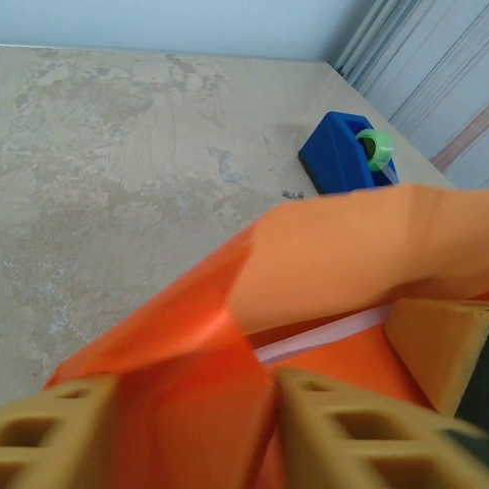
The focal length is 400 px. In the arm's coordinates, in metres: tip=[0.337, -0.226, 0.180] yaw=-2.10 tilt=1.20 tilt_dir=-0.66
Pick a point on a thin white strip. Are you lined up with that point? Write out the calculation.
Thin white strip: pixel (324, 336)
Spot straight below the gripper: (191, 386)
Error right in the image ≈ 0.054 m
Error up in the image ≈ 0.030 m
Image right, in the arm's axes = (cos(yaw), sin(yaw)) = (cos(-2.10), sin(-2.10)) = (-0.505, -0.863)
Image up, in the arm's axes = (-sin(yaw), cos(yaw)) = (0.863, -0.505)
Move = error right × image right + error up × image up = 0.054 × (-0.505, -0.863) + 0.030 × (0.863, -0.505) = (-0.001, -0.062) m
Goal = tip + move = (0.337, -0.226) + (-0.001, -0.062) = (0.336, -0.288) m
Distance to move = √((-0.001)² + (-0.062)²) = 0.062 m
Lined up (within 0.02 m)? 0.062 ≥ 0.02, so no
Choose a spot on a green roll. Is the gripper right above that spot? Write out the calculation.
Green roll: pixel (373, 149)
Spot straight below the gripper: (191, 386)
Error right in the image ≈ 0.229 m
Error up in the image ≈ 0.311 m
Image right, in the arm's axes = (cos(yaw), sin(yaw)) = (cos(-2.10), sin(-2.10)) = (-0.505, -0.863)
Image up, in the arm's axes = (-sin(yaw), cos(yaw)) = (0.863, -0.505)
Move = error right × image right + error up × image up = 0.229 × (-0.505, -0.863) + 0.311 × (0.863, -0.505) = (0.153, -0.355) m
Goal = tip + move = (0.337, -0.226) + (0.153, -0.355) = (0.490, -0.581) m
Distance to move = √(0.153² + (-0.355)²) = 0.387 m
Lined up (within 0.02 m)? 0.387 ≥ 0.02, so no
